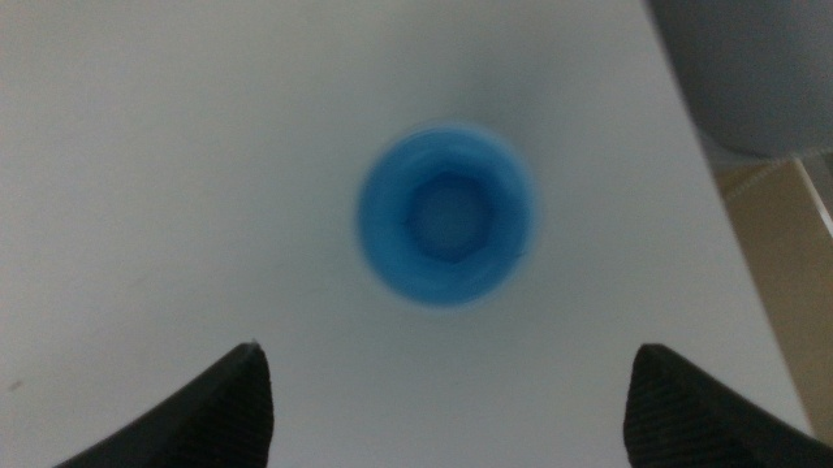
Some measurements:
In the gripper's forward direction, the gap from the tips to the cup at column 445, row 216 measures 7.3 in.
The sideways correction needed to align the end effector with the cup at column 445, row 216 is 0.4 in right.
